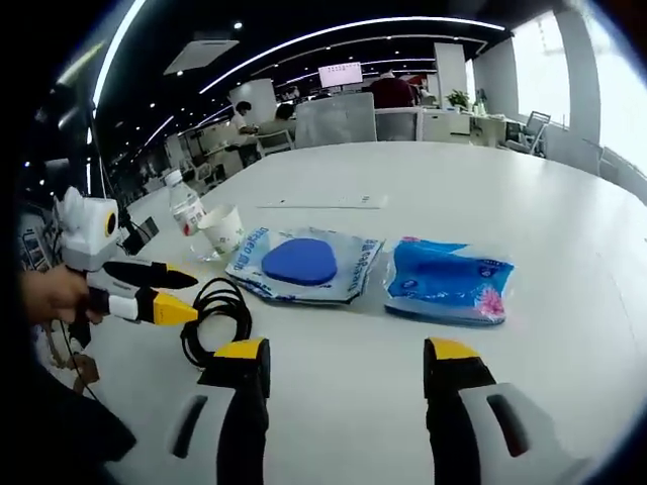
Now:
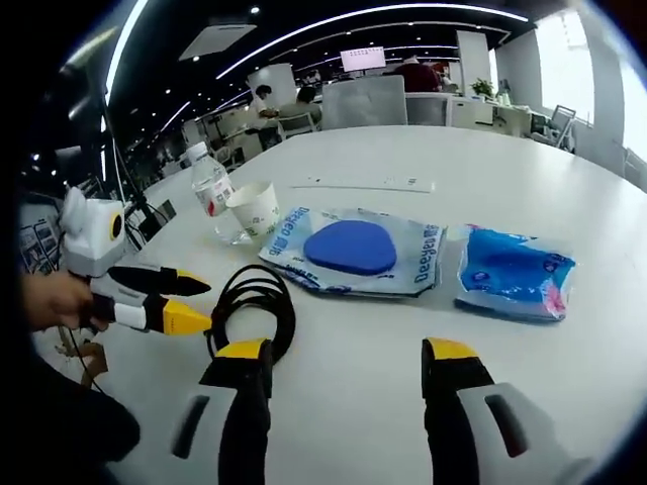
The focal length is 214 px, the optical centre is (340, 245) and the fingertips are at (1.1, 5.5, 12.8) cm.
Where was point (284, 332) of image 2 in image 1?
[242, 336]
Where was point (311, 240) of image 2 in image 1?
[268, 257]
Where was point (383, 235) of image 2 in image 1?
[327, 251]
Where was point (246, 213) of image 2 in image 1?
[214, 234]
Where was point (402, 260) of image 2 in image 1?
[342, 271]
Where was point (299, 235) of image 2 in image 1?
[259, 253]
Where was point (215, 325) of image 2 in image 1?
[189, 331]
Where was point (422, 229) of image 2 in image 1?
[361, 244]
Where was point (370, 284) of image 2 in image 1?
[311, 293]
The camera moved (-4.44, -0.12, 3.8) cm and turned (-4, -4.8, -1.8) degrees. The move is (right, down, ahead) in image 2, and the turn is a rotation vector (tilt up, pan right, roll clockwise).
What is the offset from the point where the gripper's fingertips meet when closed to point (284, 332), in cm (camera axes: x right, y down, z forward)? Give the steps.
Same point in image 1: (242, 336)
Lens distortion: too large to triangulate
Depth by eye ≈ 19.1 cm
Right of the camera ≈ -5.5 cm
Down from the camera ≈ 8.5 cm
From the fingertips = (right, down, depth) - fingertips = (-5.5, 8.5, 19.1) - (1.1, 5.5, 12.8) = (-6.6, 3.0, 6.3) cm
Would closing now pinch that exact spot? no
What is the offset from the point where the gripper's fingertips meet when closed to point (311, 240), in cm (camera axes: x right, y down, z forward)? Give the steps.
Same point in image 1: (268, 257)
Lens distortion: too large to triangulate
Depth by eye ≈ 27.2 cm
Right of the camera = (x - centre x) × depth / focal length = (311 - 340) × 27.2 / 214 = -3.7 cm
Down from the camera = (y - centre y) × depth / focal length = (240 - 245) × 27.2 / 214 = -0.6 cm
From the fingertips = (right, down, depth) - fingertips = (-3.7, -0.6, 27.2) - (1.1, 5.5, 12.8) = (-4.8, -6.1, 14.4) cm
Would closing now pinch that exact spot? no
